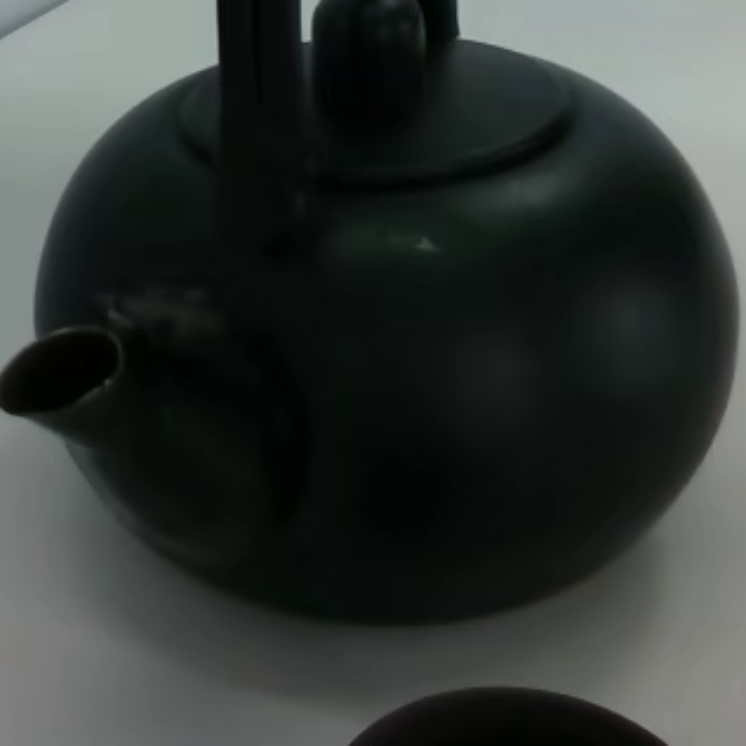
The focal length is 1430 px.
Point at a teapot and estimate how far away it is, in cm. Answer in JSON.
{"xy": [384, 347], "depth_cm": 22.7}
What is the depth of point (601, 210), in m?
0.25
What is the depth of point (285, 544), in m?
0.24
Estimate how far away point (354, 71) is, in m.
0.26
